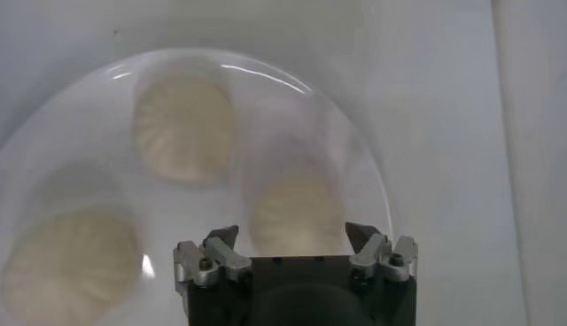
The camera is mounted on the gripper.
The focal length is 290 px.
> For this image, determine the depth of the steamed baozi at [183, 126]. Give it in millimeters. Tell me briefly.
Approximately 240 mm.
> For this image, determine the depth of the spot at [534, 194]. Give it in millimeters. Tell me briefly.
Approximately 309 mm.
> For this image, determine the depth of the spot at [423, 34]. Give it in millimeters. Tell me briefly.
Approximately 303 mm.
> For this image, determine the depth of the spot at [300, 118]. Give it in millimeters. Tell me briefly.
Approximately 258 mm.
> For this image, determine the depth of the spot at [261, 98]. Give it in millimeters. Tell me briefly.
Approximately 251 mm.
